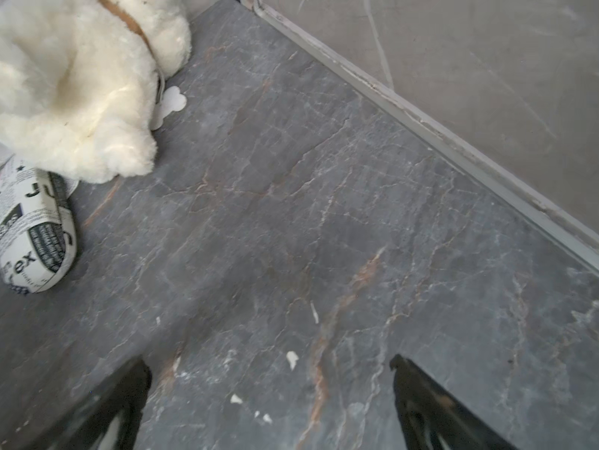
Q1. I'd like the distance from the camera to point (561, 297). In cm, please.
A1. ~18.0 cm

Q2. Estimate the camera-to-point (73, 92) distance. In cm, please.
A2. ~18.9 cm

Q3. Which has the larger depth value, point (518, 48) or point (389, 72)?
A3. Point (389, 72)

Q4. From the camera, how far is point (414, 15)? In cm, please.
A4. ~23.6 cm

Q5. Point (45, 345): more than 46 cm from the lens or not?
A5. No

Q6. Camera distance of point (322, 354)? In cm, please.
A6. ~17.9 cm

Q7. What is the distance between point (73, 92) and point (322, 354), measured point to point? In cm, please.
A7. ~27.6 cm

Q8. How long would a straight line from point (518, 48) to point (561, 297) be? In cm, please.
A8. ~16.1 cm

